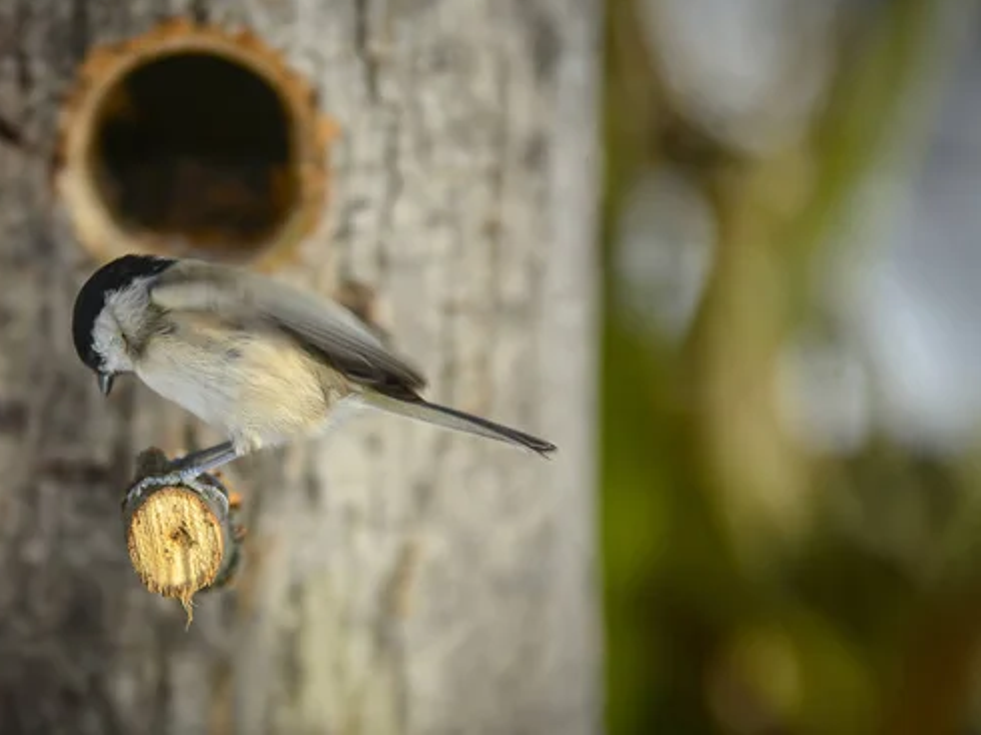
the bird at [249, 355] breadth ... 1.8 in
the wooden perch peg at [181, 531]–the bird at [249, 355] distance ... 1.7 in
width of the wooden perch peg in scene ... 1.0 in
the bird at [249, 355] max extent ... 4.4 in
